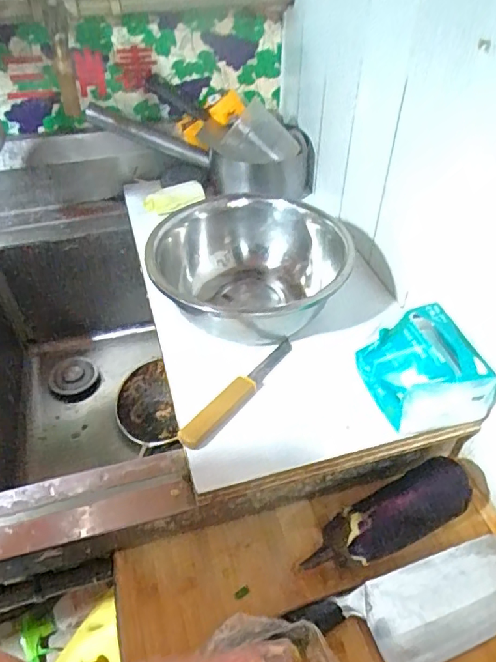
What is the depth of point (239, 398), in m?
0.52
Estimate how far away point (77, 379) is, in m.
0.88
